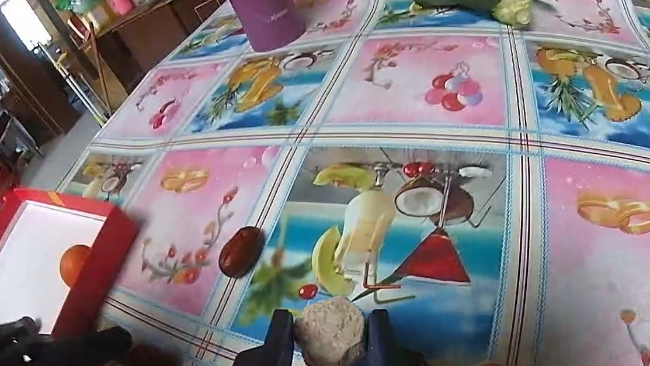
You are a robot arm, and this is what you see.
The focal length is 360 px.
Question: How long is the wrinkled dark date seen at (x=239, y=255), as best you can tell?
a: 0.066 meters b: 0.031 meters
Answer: b

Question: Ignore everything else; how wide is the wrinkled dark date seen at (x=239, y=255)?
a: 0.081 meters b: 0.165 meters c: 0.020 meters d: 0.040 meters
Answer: c

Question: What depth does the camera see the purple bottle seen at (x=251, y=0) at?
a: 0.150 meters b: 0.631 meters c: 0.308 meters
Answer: c

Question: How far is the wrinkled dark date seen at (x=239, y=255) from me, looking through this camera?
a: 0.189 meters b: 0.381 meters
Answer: a

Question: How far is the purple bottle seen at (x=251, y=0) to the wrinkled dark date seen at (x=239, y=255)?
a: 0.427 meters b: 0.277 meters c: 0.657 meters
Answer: b

